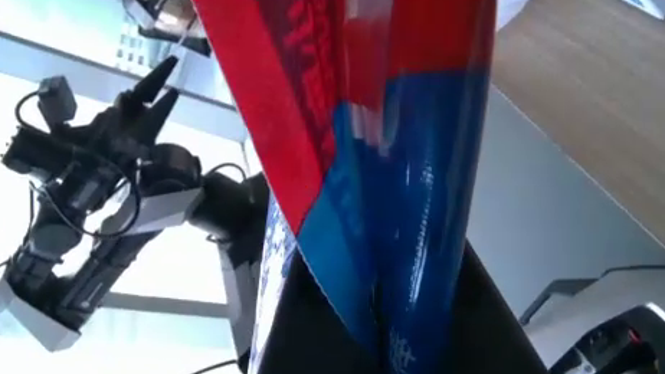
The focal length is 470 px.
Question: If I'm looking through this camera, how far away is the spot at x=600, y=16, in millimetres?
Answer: 454 mm

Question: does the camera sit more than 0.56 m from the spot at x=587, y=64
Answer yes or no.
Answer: no

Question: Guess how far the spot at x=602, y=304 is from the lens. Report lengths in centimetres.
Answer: 99.8 cm

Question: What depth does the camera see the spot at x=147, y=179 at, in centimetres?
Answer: 62.7 cm

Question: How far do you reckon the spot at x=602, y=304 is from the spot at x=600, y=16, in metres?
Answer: 0.753 m

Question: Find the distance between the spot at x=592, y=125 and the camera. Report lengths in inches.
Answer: 16.9 in

